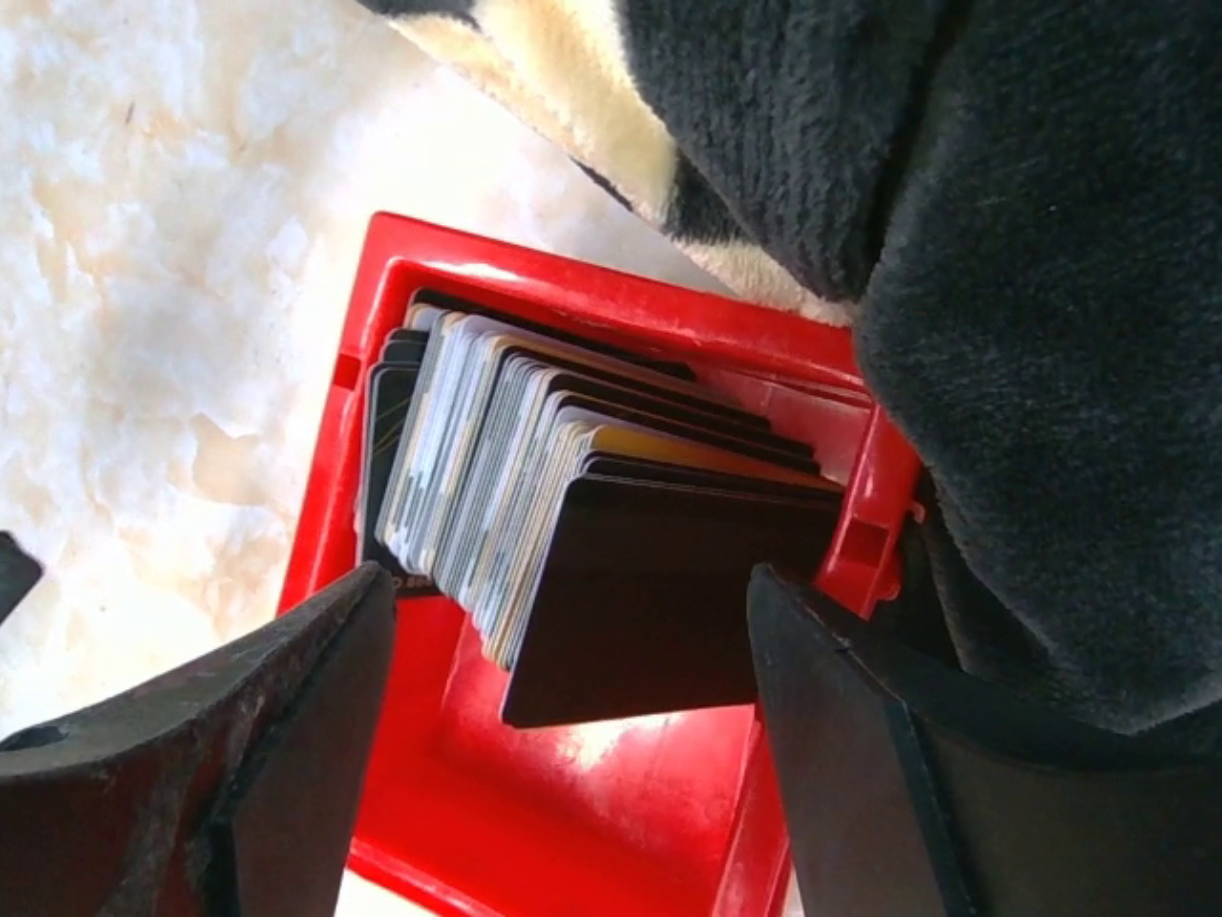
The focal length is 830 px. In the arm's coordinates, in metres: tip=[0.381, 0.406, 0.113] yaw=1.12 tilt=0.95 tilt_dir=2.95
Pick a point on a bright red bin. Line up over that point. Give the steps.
Bright red bin: pixel (592, 820)
Spot straight below the gripper: (600, 571)
Error right in the image ≈ -0.030 m
Error up in the image ≈ -0.081 m
Image right, in the arm's axes = (cos(yaw), sin(yaw)) = (cos(1.12), sin(1.12)) = (0.436, 0.900)
Image up, in the arm's axes = (-sin(yaw), cos(yaw)) = (-0.900, 0.436)
Move = error right × image right + error up × image up = -0.030 × (0.436, 0.900) + (-0.081) × (-0.900, 0.436) = (0.060, -0.062) m
New position = tip + move = (0.381, 0.406) + (0.060, -0.062) = (0.441, 0.344) m
Length of the move = √(0.060² + (-0.062)²) = 0.086 m
Lined up already (within 0.02 m)? 0.086 ≥ 0.02, so no
